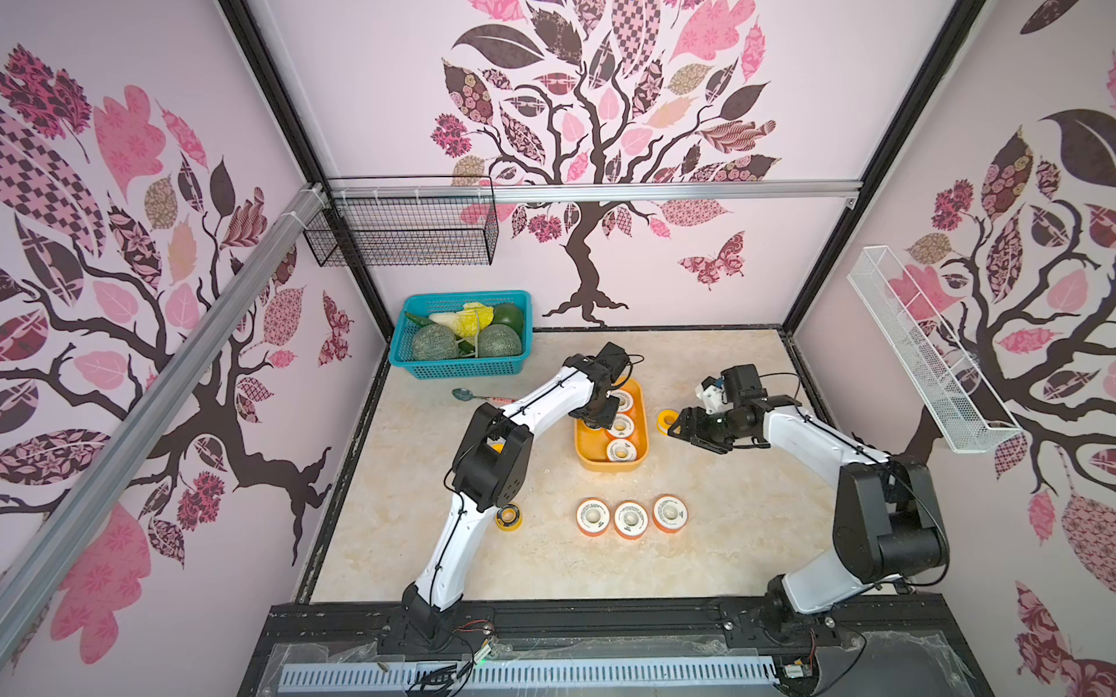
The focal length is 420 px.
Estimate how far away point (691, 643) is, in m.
0.74
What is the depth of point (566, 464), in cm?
96.4
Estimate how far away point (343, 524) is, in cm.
87.8
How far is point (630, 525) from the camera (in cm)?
85.5
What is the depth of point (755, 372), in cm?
75.7
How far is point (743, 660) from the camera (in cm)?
72.5
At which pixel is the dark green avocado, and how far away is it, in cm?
(503, 313), 114.9 cm
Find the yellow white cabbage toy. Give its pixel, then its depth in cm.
(468, 322), 112.8 cm
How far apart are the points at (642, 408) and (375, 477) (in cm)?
63.3
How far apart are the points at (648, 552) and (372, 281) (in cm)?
95.5
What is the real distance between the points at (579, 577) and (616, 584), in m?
0.07
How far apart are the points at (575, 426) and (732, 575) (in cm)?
42.7
